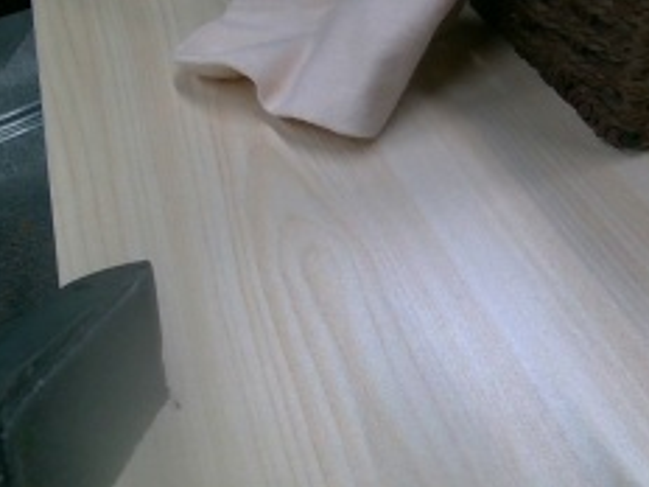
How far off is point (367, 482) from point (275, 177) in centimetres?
10.3

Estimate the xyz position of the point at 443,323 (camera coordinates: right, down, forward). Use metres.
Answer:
(0.031, 0.021, 0.156)

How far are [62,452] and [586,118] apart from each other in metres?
0.17

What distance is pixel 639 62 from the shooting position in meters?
0.15

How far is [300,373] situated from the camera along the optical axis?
15.6 centimetres

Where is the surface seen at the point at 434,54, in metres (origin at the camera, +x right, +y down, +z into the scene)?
(0.042, -0.071, 0.224)

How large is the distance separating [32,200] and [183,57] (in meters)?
0.13

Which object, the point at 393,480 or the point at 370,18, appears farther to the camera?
the point at 370,18

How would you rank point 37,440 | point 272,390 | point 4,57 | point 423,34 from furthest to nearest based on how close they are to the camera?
point 4,57 → point 423,34 → point 272,390 → point 37,440

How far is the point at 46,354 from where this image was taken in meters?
0.07

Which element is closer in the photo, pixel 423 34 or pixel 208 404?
pixel 208 404

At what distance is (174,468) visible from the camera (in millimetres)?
147

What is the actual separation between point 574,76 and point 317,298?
0.11m

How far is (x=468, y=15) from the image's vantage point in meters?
0.23

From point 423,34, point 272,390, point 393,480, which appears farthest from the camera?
point 423,34

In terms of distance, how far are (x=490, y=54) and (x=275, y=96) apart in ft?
0.26

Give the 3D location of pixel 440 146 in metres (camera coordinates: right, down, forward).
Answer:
(0.038, -0.031, 0.194)

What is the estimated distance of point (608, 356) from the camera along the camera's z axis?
14.0 cm

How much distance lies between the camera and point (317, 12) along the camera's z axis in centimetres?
25.7

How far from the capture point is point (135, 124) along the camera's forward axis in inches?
9.18

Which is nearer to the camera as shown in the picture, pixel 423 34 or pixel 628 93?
pixel 628 93

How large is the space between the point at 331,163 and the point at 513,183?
0.06 m

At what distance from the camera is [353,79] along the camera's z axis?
0.19m
